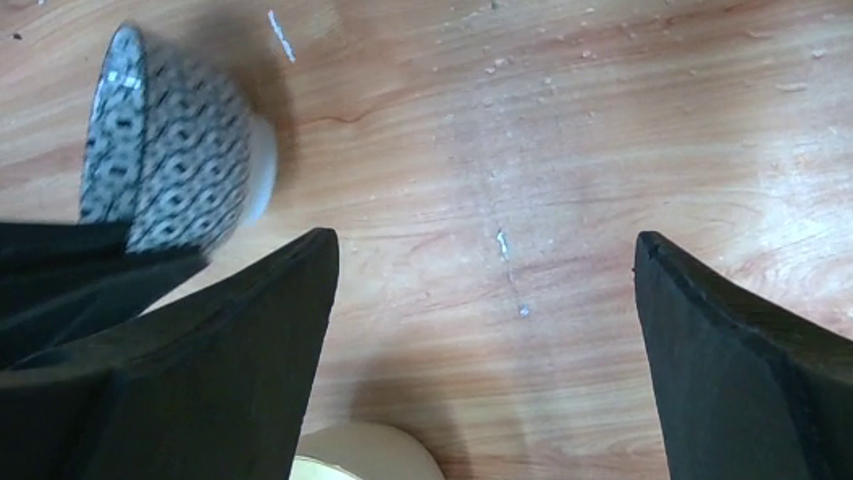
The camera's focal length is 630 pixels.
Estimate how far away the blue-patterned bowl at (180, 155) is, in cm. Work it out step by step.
True span ≈ 7.5 cm
Edge pixels: (155, 249), (204, 63)
Span in pixels = √((204 − 155)² + (249 − 63)²) = 192 px
Distance = focal length × true span ÷ span in pixels = 630 × 7.5 ÷ 192 = 24.6 cm
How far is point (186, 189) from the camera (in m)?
0.234
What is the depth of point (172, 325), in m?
0.088
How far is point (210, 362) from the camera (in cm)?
8.7
